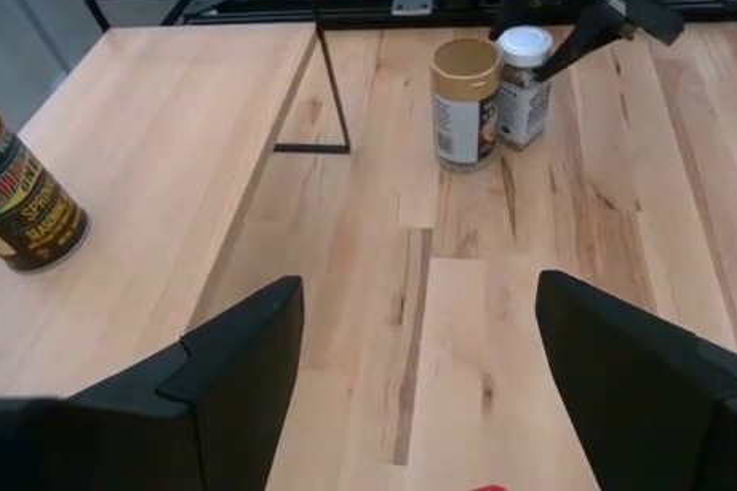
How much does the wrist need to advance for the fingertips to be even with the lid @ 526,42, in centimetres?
36.0 centimetres
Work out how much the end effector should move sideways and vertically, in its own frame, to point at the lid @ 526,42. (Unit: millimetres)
112 millimetres right; 38 millimetres up
